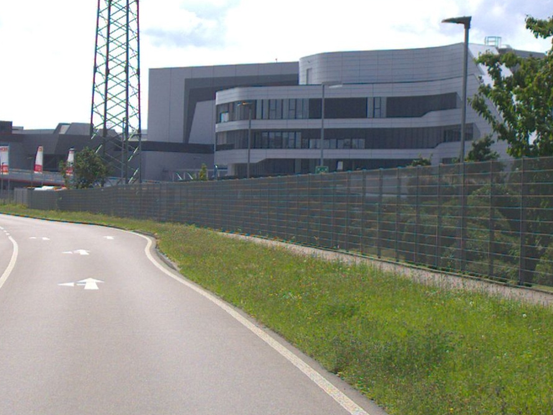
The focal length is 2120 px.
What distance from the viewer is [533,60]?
38001 millimetres

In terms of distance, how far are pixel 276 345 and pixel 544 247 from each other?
14.3 metres

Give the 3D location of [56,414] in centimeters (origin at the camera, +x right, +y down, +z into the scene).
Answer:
(-154, 144, 1483)

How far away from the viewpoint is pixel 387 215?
5173 centimetres

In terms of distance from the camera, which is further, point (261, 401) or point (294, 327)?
point (294, 327)

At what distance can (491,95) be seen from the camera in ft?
125

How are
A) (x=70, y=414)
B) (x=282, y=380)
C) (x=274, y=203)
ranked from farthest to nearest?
(x=274, y=203)
(x=282, y=380)
(x=70, y=414)

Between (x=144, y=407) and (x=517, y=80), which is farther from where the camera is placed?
(x=517, y=80)

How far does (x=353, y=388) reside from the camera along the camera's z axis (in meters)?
16.8

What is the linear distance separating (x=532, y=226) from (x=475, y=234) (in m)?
4.97

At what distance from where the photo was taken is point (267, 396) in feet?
52.8

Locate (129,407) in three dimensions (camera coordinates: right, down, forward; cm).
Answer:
(-106, 143, 1529)

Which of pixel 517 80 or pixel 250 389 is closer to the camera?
pixel 250 389

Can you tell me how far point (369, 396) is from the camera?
16.1 metres

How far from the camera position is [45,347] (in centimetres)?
2096

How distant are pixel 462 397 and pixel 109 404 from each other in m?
2.63

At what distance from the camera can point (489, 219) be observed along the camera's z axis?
130ft

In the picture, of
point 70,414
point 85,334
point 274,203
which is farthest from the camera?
point 274,203

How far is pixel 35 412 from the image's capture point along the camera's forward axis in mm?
14920

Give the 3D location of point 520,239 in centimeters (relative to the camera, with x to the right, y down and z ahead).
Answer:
(418, 55, 3675)

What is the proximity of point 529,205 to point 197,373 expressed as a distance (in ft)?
60.9

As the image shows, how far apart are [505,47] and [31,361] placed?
20.5 metres

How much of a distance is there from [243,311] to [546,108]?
11366 mm
